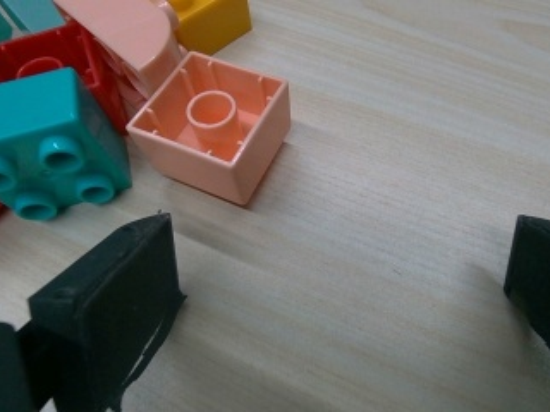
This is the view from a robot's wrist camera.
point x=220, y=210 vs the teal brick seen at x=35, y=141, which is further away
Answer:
Point x=220, y=210.
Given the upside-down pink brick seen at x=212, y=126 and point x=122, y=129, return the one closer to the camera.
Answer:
The upside-down pink brick seen at x=212, y=126.
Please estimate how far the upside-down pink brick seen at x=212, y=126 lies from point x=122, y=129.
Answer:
41 millimetres.
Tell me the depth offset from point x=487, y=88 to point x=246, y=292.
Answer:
-27 millimetres.
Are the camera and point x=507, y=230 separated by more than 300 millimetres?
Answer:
No.
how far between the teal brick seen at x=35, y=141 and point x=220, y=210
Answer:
48 millimetres.
